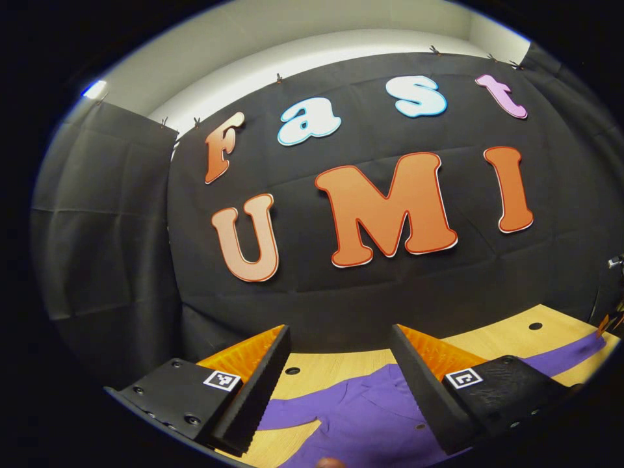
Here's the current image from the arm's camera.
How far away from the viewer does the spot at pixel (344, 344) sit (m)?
0.684
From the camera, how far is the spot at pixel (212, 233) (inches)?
32.5
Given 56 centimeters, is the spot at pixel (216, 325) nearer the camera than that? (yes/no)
No
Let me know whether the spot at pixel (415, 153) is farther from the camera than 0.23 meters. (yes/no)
Yes
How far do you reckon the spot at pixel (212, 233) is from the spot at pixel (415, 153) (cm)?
83.4
